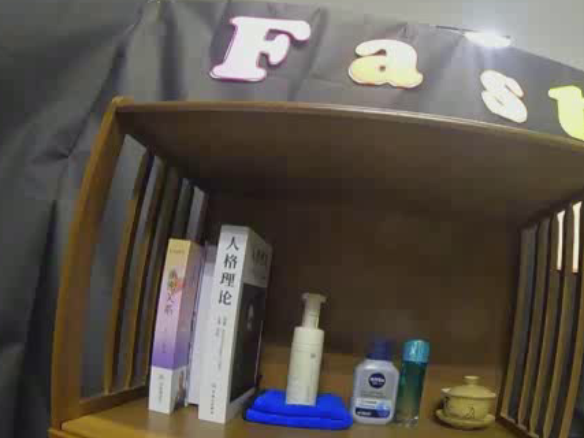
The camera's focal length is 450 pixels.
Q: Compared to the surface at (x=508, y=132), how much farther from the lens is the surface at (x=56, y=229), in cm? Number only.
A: 55.0
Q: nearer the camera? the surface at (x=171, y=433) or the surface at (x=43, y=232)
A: surface at (x=171, y=433)
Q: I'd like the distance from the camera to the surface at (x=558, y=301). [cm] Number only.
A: 46.4
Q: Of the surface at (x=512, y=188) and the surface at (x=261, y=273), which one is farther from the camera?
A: surface at (x=261, y=273)
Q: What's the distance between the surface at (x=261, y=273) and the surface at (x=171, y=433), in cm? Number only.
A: 27.5
